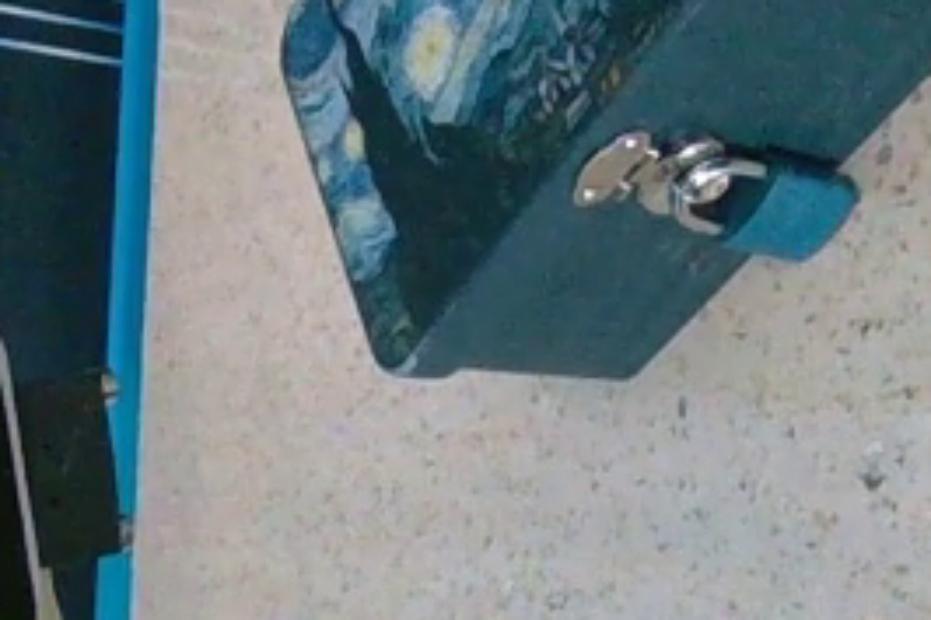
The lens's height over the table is 25.0 centimeters.
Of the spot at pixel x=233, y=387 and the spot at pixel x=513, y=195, the spot at pixel x=233, y=387 is lower.
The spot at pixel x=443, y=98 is 7.5 centimeters above the table.
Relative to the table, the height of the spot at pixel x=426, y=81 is 7.5 centimeters.
